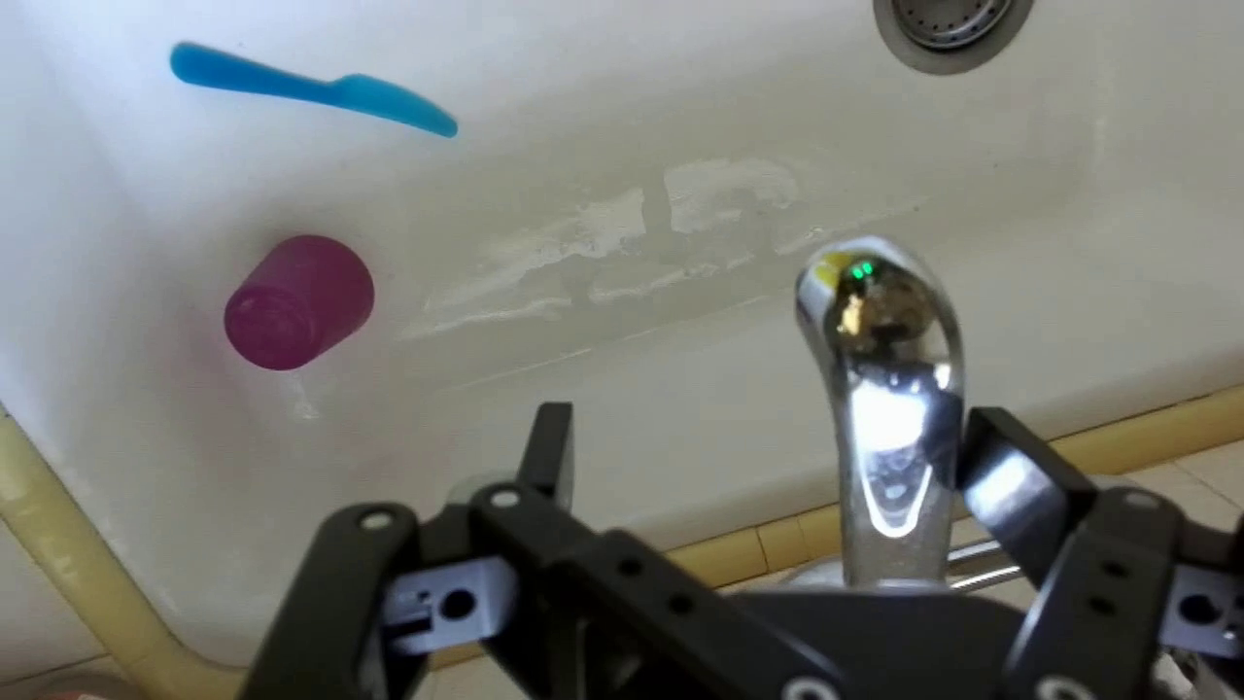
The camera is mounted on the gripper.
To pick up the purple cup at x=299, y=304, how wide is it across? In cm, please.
7.3 centimeters.
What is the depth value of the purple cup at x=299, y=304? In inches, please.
16.8 inches.
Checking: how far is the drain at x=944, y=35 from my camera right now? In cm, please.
48.1 centimeters.
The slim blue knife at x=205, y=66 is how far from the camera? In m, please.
0.442 meters.
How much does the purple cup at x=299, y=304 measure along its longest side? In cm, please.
10.3 centimeters.
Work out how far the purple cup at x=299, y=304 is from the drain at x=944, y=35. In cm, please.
45.3 centimeters.
